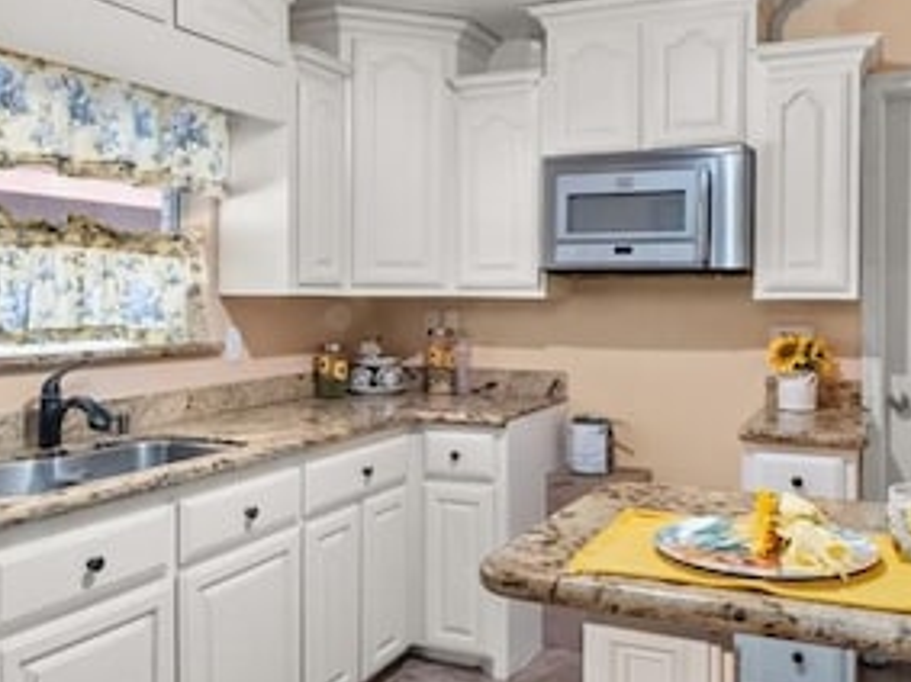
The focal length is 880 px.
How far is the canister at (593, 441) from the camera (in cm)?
323.0
